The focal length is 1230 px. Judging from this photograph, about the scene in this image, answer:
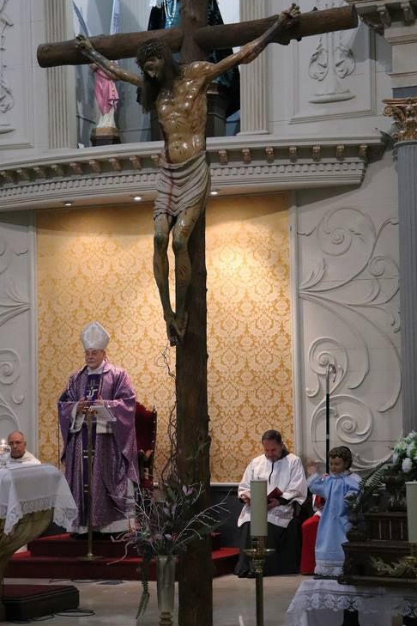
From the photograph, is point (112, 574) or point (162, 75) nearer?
point (162, 75)

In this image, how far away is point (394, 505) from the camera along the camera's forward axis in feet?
19.7

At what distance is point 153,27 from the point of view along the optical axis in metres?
12.8

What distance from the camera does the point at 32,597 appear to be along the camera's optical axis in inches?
346

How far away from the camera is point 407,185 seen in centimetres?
1093

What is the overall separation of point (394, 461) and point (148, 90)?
287cm

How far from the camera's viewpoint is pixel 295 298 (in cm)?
1196

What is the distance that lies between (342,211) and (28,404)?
3.84 m

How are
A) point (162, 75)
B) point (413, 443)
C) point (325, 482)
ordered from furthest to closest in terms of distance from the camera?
point (325, 482) → point (162, 75) → point (413, 443)

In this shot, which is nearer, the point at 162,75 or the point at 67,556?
the point at 162,75

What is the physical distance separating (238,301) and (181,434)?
4.54m

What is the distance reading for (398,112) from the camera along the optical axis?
10840 mm

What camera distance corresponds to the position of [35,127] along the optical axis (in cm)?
1284

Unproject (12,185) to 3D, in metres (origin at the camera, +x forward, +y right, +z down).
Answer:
(12.60, -2.00, -1.30)

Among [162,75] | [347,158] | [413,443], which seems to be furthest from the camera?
[347,158]

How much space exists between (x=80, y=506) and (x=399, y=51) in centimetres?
501

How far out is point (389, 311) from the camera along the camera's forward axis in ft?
38.1

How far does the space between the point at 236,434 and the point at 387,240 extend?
2.40 meters

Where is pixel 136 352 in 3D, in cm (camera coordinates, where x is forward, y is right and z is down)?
(1265, -73, 40)

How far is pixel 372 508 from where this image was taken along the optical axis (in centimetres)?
617

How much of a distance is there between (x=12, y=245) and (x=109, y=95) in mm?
1873

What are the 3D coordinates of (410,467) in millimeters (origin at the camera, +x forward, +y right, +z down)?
(6166, 1011, 773)

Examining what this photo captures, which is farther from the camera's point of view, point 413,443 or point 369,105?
point 369,105
